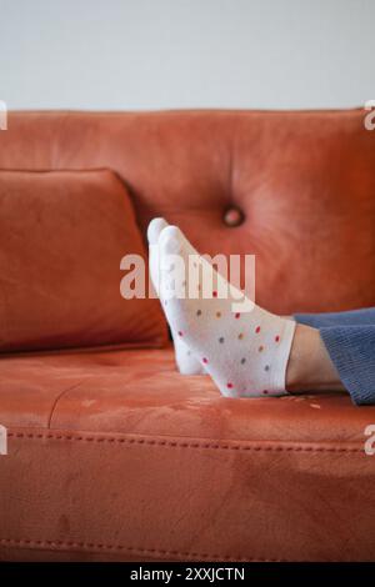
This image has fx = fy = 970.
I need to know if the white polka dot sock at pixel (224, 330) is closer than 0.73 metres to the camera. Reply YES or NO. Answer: NO
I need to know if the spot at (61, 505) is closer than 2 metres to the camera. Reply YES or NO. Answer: YES
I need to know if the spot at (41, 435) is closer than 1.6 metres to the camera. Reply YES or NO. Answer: YES
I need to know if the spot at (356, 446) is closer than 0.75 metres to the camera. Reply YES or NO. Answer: NO
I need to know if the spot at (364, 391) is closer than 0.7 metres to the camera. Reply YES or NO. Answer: NO
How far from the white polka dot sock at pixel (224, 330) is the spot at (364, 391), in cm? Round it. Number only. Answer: 19
